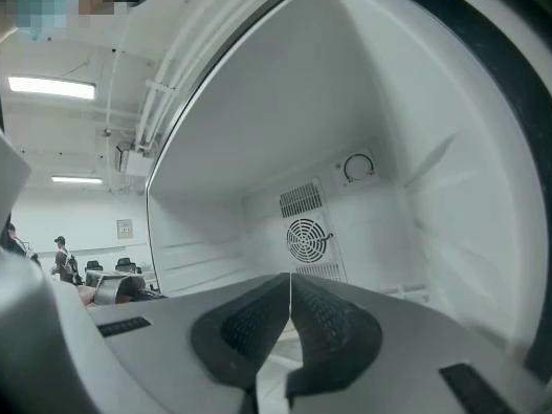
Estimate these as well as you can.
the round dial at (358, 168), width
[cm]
4.5 cm
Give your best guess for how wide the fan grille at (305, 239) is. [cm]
I'd put it at 8.1 cm.
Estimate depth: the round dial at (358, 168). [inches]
It's about 9.1 in away.
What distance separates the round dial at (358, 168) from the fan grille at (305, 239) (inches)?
Around 5.8 in, point to point.
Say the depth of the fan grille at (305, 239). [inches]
10.6 in or so.
